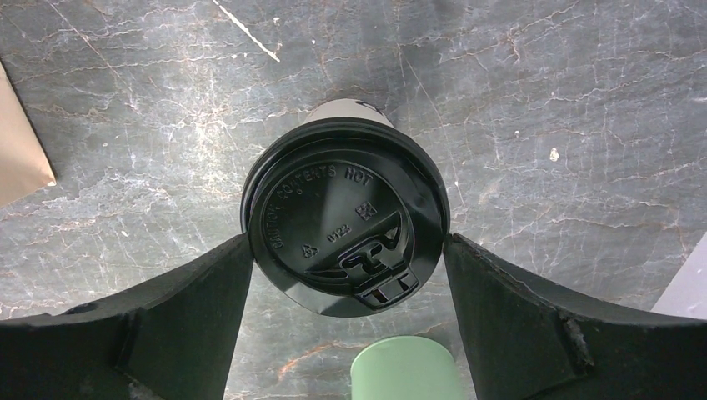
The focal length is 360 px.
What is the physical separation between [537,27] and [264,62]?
0.554 feet

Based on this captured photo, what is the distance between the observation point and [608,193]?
0.895 ft

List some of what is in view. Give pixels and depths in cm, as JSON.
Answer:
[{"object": "takeout coffee", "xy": [334, 208], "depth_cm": 13.9}]

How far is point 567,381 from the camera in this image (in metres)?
0.066

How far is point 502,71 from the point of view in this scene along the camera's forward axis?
229mm

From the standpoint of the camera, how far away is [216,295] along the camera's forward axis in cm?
10.8

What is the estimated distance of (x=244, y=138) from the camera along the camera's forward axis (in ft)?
0.818

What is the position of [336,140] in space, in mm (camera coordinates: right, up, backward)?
(-6, 23, -134)

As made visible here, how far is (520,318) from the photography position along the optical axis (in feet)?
0.271

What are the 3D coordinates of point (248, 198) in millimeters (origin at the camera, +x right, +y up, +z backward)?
(-41, 1, -142)

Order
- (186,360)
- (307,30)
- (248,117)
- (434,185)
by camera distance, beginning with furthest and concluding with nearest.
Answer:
(248,117) > (307,30) > (434,185) > (186,360)

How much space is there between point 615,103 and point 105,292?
1.404 feet

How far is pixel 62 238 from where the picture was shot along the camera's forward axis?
0.944ft

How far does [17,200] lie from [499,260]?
1.115 feet

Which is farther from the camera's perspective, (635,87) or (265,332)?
(265,332)

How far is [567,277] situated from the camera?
1.020ft

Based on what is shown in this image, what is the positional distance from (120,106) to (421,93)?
0.200 m

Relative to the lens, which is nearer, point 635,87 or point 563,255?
point 635,87
